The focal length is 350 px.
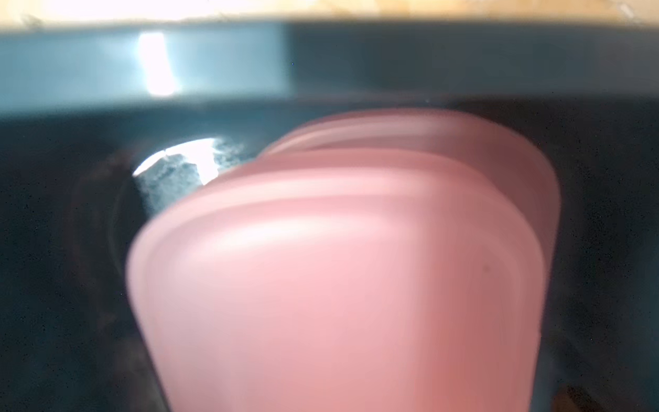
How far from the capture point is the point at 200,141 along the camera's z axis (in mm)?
91

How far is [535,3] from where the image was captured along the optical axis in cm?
8.2

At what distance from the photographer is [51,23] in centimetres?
9.1

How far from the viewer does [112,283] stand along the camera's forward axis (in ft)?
0.339

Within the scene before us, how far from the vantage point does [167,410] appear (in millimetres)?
121

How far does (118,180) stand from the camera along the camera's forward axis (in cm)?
9.4

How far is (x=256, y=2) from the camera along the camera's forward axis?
8.7 cm

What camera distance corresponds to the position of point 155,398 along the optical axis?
0.118 meters

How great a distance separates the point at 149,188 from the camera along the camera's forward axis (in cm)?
9.6
